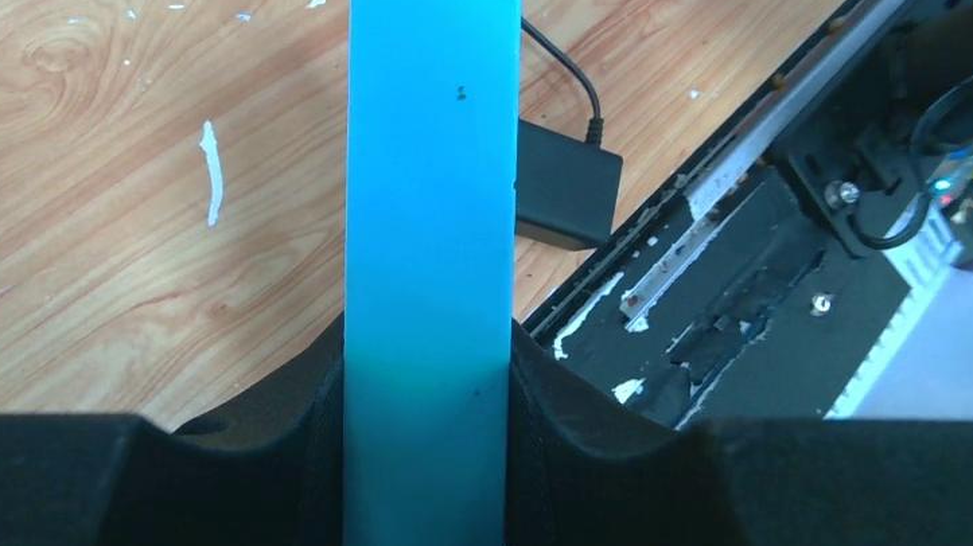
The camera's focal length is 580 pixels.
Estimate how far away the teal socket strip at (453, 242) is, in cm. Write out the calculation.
True size ≈ 3.0 cm
Edges: (346, 239), (512, 244)
Apparent size = sqrt((512 - 346)^2 + (244 - 239)^2) = 166 px
Distance from the camera = focal length * true size / apparent size = 580 * 3.0 / 166 = 10.5 cm
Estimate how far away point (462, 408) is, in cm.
10.4
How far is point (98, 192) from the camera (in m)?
0.18
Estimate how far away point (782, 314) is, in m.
0.25
